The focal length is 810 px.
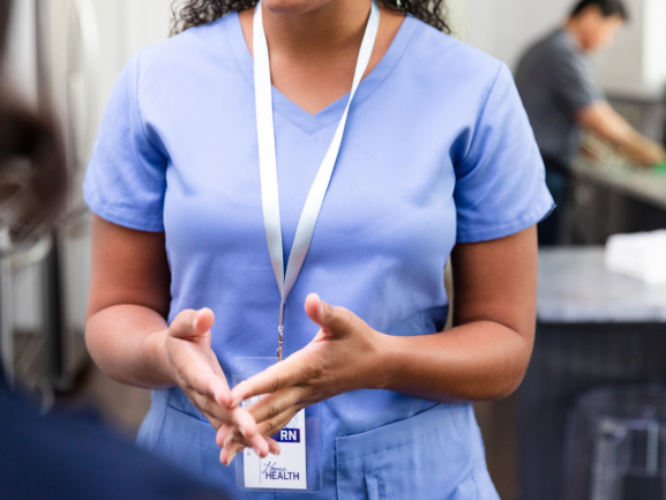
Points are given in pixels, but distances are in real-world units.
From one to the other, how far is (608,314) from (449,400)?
3.76 feet

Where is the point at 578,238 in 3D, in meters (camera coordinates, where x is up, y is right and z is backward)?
(0.06, 1.27, -4.17)

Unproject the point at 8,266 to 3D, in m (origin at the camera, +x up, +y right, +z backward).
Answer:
(-0.05, -1.03, -2.60)

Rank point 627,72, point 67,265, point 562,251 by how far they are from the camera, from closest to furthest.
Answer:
point 562,251 < point 67,265 < point 627,72

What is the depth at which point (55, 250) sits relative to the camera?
3.26 meters

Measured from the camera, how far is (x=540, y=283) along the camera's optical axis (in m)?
2.14

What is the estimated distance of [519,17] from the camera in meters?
5.47

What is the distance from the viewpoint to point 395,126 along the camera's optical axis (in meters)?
0.90

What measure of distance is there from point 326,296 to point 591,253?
1.83m

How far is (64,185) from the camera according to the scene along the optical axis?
1.53 feet

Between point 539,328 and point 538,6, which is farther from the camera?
point 538,6

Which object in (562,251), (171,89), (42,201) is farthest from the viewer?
(562,251)

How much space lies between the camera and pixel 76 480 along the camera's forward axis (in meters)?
0.40

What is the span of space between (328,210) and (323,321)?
17 centimetres

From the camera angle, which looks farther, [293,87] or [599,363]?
[599,363]

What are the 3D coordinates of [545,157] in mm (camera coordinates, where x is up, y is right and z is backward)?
(439, 1010, -3859)

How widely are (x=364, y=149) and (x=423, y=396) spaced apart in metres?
0.29

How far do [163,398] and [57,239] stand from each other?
96.9 inches

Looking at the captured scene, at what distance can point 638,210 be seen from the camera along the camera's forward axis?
340 cm

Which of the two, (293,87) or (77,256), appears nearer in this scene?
(293,87)

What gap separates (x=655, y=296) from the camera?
6.60 feet

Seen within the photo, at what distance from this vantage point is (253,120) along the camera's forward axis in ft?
2.97
